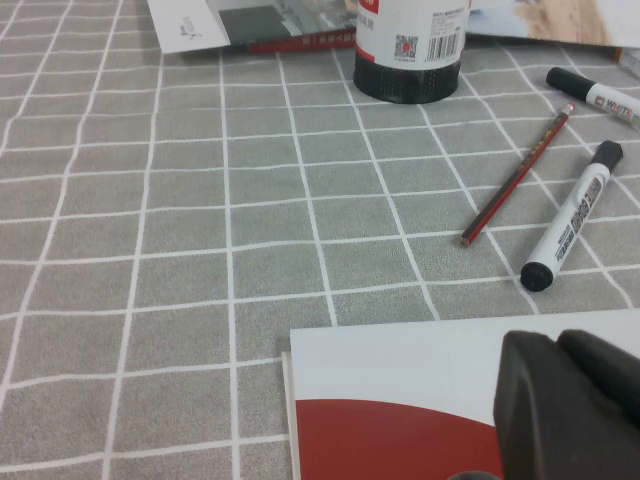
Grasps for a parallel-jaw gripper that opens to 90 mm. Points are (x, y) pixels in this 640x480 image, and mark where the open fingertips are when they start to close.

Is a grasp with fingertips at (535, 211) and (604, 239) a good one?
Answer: Yes

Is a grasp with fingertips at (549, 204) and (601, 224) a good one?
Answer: Yes

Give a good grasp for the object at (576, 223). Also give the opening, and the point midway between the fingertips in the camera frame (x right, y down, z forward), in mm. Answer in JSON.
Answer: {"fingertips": [[542, 202], [609, 224]], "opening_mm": 37, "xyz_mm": [149, -20, 348]}

